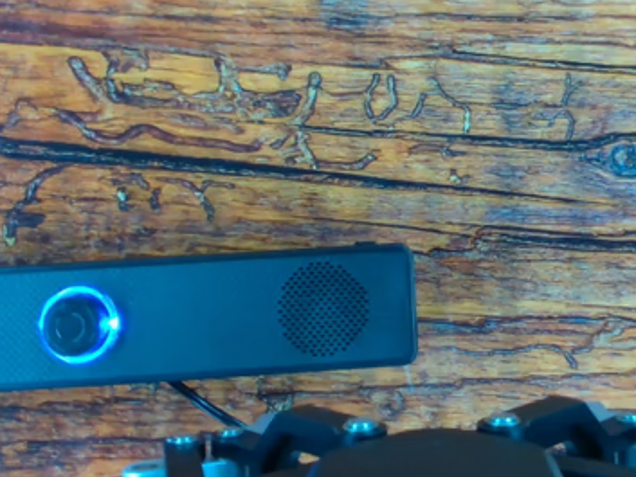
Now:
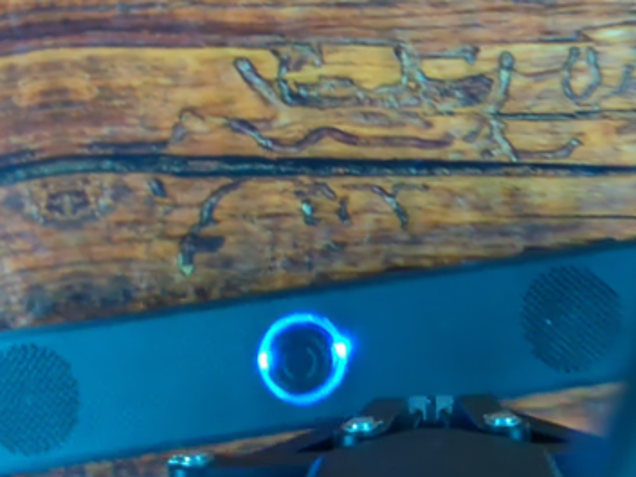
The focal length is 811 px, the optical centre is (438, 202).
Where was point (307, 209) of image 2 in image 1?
[121, 196]
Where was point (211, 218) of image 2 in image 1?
[35, 197]
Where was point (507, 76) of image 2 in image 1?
[314, 93]
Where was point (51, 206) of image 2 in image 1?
out of view
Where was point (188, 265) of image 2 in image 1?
[11, 237]
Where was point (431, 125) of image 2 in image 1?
[242, 131]
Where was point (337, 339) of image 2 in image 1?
[112, 311]
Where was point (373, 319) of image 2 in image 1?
[147, 296]
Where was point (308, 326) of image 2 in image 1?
[88, 297]
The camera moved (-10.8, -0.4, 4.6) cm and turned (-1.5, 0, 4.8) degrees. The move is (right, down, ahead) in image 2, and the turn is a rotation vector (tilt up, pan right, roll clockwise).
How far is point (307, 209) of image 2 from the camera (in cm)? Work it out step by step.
In image 1: (121, 196)
Lens distortion: small
Without the rotation = (121, 196) rotated by (1.5, 0, -4.8) degrees = (121, 201)
Shift in x = 121 − 307 = -186 px
Pixels from centre = 121 − 438 = -317 px
Depth = (focal length × move right − pixels from centre × move ahead) / shift = (811 × (-10.8) − (-317) × 4.6) / (-186) = (-8758.8 − (-1458.2)) / (-186) = -7300.6 / (-186) = 39.3 cm
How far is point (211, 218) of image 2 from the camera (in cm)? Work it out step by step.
In image 1: (35, 197)
Lens distortion: small
Without the rotation = (35, 197) rotated by (1.5, 0, -4.8) degrees = (35, 210)
Shift in x = 35 − 211 = -176 px
Pixels from centre = 35 − 438 = -403 px
Depth = (focal length × move right − pixels from centre × move ahead) / shift = (811 × (-10.8) − (-403) × 4.6) / (-176) = (-8758.8 − (-1853.8)) / (-176) = -6905 / (-176) = 39.2 cm
